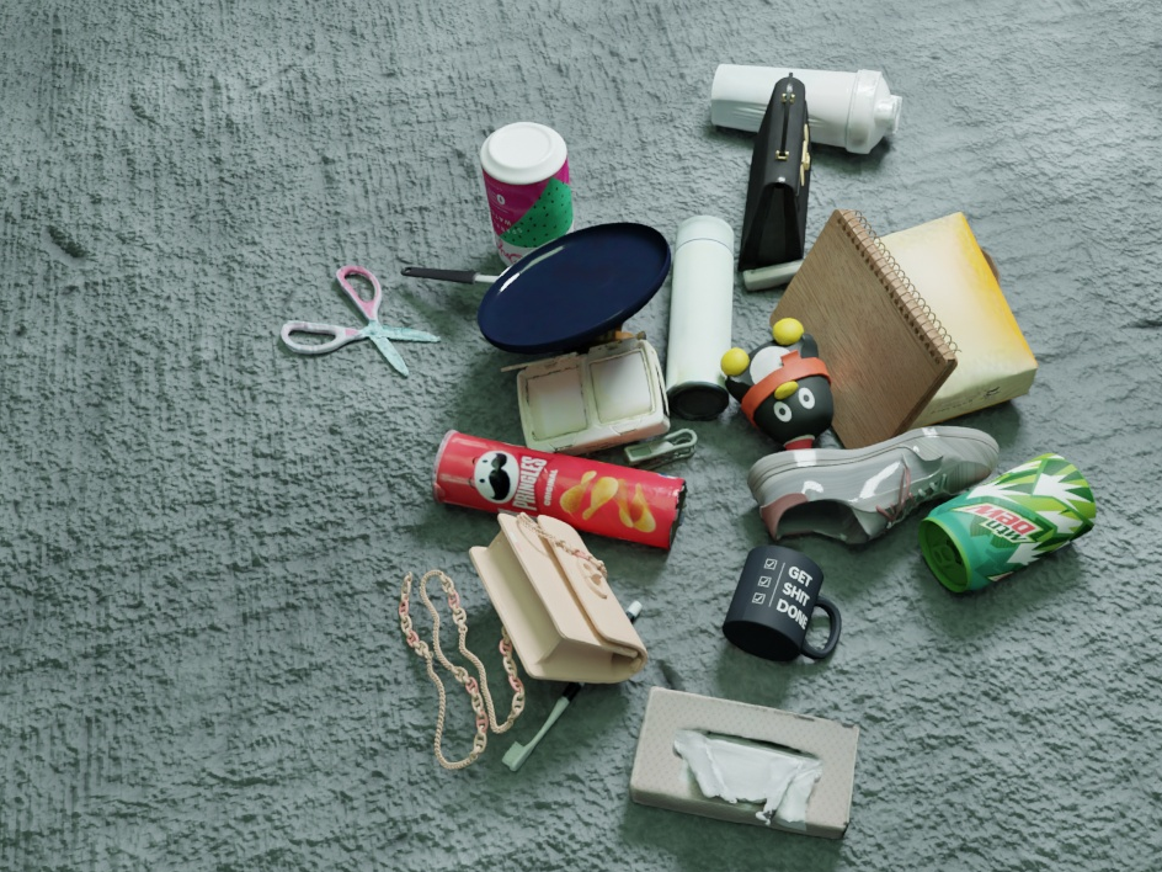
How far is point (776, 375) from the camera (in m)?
1.060
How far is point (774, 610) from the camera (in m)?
0.969
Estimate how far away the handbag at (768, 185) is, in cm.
122.3
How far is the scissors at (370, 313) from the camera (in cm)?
121.3
